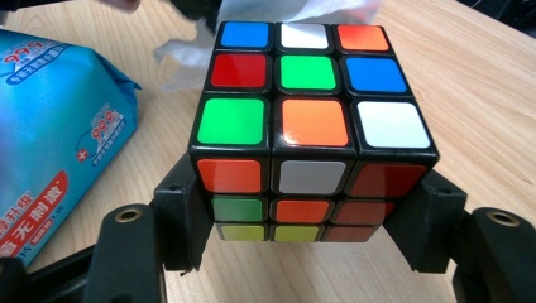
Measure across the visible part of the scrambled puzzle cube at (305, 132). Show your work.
Physical span ≈ 5.0 cm
Edges: (193, 130), (430, 135)
Apparent span = √((430 − 193)² + (135 − 130)²) = 237 px
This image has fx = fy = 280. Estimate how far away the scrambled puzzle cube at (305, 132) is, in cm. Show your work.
Depth = focal length × physical span ÷ apparent span = 280 × 5.0 ÷ 237 = 5.9 cm
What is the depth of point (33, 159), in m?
0.128
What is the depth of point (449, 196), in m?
0.057
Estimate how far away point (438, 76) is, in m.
0.254
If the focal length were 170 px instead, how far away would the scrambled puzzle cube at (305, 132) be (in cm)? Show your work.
Depth = focal length × physical span ÷ apparent span = 170 × 5.0 ÷ 237 = 3.6 cm
